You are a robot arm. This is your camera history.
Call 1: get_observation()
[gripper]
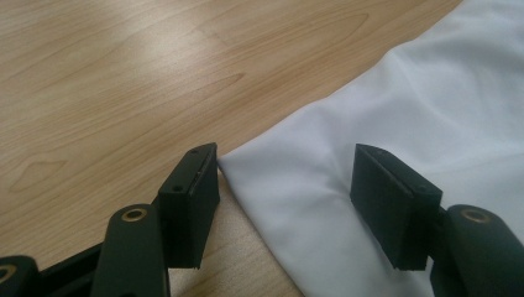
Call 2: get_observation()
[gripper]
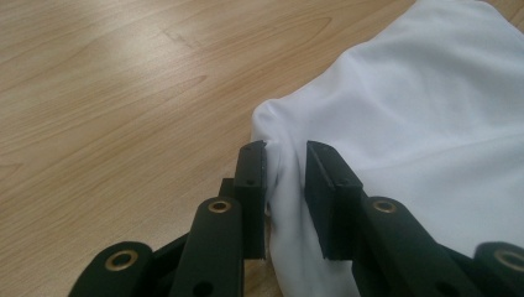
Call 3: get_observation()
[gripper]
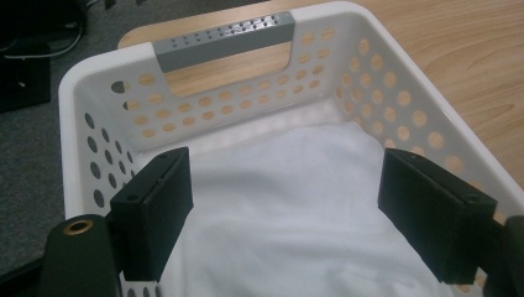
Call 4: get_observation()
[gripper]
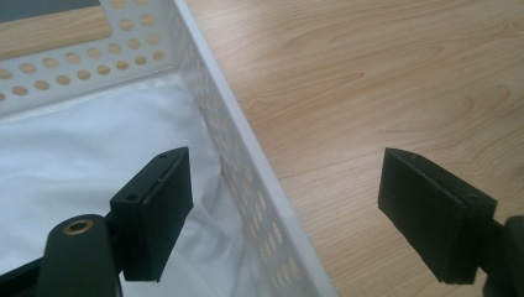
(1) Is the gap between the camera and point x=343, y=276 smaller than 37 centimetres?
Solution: Yes
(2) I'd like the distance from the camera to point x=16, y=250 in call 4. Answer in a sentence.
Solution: As far as I can tell, point x=16, y=250 in call 4 is 13.4 centimetres from the camera.
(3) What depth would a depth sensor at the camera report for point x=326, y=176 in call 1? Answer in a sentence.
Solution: The camera is separated from point x=326, y=176 in call 1 by 9.7 centimetres.
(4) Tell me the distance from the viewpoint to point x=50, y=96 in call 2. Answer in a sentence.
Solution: The photo places point x=50, y=96 in call 2 at a depth of 13.4 centimetres.
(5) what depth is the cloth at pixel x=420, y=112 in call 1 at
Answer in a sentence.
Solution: Seen from the camera, the cloth at pixel x=420, y=112 in call 1 lies at a depth of 12.1 centimetres.
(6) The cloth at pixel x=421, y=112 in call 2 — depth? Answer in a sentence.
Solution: The range from the camera to the cloth at pixel x=421, y=112 in call 2 is 13.3 centimetres.
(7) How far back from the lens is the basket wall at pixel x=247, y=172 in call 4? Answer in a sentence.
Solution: The basket wall at pixel x=247, y=172 in call 4 has a depth from the camera of 11.8 centimetres.
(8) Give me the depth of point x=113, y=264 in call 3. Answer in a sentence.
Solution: The z-distance from the camera to point x=113, y=264 in call 3 is 5.2 centimetres.
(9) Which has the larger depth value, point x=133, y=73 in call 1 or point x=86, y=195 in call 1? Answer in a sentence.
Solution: Comparing point x=86, y=195 in call 1 and point x=133, y=73 in call 1, the more distant object is point x=133, y=73 in call 1.
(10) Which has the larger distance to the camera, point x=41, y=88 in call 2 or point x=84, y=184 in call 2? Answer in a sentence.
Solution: Between point x=41, y=88 in call 2 and point x=84, y=184 in call 2, the greater distance from the camera belongs to point x=41, y=88 in call 2.
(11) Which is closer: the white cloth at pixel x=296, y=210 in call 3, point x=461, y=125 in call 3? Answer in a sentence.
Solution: Weighing the white cloth at pixel x=296, y=210 in call 3 against point x=461, y=125 in call 3 for camera distance, the nearer is point x=461, y=125 in call 3.
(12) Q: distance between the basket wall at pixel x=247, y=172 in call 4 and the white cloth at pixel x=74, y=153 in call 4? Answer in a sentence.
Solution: The direct distance between the basket wall at pixel x=247, y=172 in call 4 and the white cloth at pixel x=74, y=153 in call 4 works out to 11.6 centimetres.
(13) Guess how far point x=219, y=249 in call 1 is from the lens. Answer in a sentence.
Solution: The photo places point x=219, y=249 in call 1 at a depth of 9.8 centimetres.
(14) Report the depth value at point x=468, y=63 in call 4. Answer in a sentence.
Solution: The distance between the lens and point x=468, y=63 in call 4 is 25.4 centimetres.
